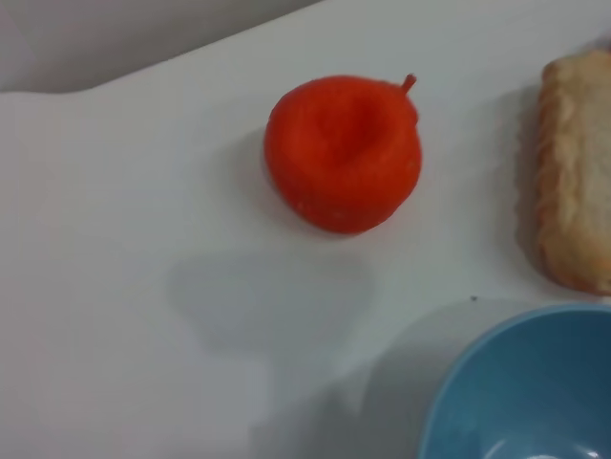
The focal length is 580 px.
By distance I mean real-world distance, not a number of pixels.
Input: Report the point-to-point distance between the spot at pixel [486, 309] and the spot at pixel [380, 381]. Tell me briefly.
Output: Around 0.068 m, point to point.
Input: Is the spot at pixel [475, 328] more in the foreground than the spot at pixel [23, 137]?
Output: Yes.
Input: How far into the scene is the spot at pixel [464, 436], counting from the camera? Tell me briefly.
Output: Close to 0.252 m.
